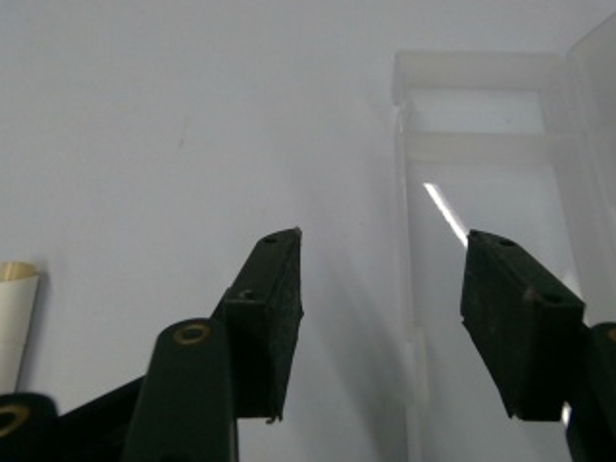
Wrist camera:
Next, the distance between the spot at pixel (538, 20) and the spot at pixel (310, 66). Answer in centimetres. Number only.
Answer:
11.9
Distance of the spot at pixel (201, 191) from the lens? Answer in centimetres. Number only.
Answer:
17.4
Check which of the spot at pixel (538, 20) and the spot at pixel (258, 414) is farther from the camera.
Answer:
spot at pixel (538, 20)
